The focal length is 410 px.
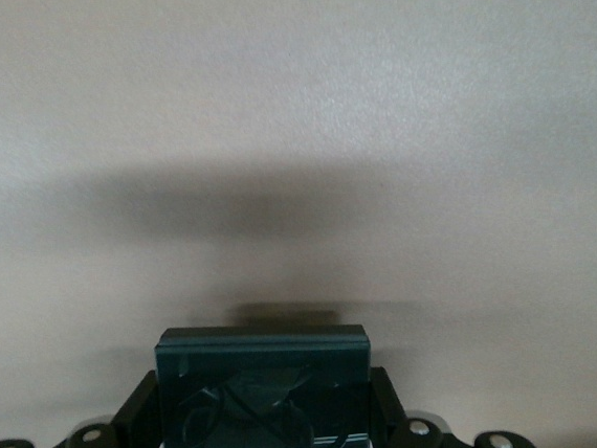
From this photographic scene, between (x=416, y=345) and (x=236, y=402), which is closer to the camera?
(x=236, y=402)

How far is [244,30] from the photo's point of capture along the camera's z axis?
5.64 inches

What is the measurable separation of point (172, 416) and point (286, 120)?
0.11m

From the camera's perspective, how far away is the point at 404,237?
155 millimetres

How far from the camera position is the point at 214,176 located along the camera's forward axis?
15.2 centimetres

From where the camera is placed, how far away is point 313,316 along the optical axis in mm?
162

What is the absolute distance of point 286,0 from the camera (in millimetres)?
141

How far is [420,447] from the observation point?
0.10m

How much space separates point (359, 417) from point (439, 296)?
0.06 meters

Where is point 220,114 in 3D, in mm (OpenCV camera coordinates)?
(-28, -40, 148)

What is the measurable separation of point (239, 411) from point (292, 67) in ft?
0.40

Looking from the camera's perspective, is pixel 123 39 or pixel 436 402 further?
pixel 436 402

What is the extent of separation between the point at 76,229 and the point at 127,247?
2.1cm

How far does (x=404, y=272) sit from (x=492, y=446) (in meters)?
0.07

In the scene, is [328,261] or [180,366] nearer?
[180,366]

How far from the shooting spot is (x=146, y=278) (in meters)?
0.16

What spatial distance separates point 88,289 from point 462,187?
0.497 ft

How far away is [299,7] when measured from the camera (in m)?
0.14

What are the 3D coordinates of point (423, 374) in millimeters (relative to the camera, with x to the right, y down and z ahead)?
(52, 62, 165)

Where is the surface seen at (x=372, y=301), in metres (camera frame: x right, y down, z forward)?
(0.029, 0.031, 0.160)

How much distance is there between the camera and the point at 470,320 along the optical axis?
6.33 inches
